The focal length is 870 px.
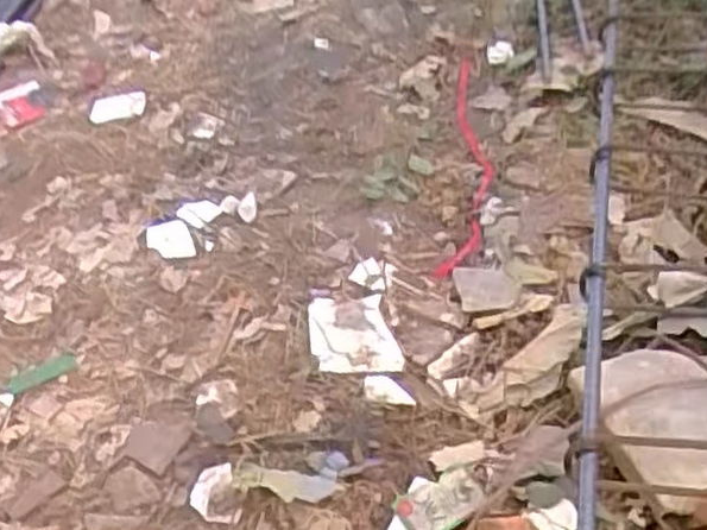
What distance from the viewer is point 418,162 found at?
1065mm

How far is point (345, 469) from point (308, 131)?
50.3 cm

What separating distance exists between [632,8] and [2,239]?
2.878 feet

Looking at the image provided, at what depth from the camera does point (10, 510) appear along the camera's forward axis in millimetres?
737

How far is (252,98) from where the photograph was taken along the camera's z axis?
1.175 meters

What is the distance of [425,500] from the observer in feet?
2.339

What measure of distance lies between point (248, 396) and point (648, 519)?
0.360m

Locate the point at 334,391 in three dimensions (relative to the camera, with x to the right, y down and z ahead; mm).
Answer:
(-18, 118, 807)

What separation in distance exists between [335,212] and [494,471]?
1.240 feet

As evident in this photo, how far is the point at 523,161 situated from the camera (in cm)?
104.8

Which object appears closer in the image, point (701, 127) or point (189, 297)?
point (189, 297)

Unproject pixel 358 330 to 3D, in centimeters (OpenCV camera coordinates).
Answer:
(0.5, 6.6, 86.8)

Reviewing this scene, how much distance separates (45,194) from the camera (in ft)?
3.454

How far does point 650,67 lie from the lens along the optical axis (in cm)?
112.1

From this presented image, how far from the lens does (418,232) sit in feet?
3.229

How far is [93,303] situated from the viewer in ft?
2.977

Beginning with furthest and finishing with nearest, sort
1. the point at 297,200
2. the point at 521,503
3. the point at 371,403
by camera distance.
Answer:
1. the point at 297,200
2. the point at 371,403
3. the point at 521,503

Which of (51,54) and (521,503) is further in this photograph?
(51,54)

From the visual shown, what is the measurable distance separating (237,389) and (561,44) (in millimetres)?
690

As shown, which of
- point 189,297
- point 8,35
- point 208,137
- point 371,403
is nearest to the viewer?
point 371,403

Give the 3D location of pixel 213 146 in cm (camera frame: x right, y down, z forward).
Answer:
(-18.0, -15.2, 111.0)

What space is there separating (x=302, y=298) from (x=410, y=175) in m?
0.237

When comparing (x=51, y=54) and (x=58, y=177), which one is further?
(x=51, y=54)
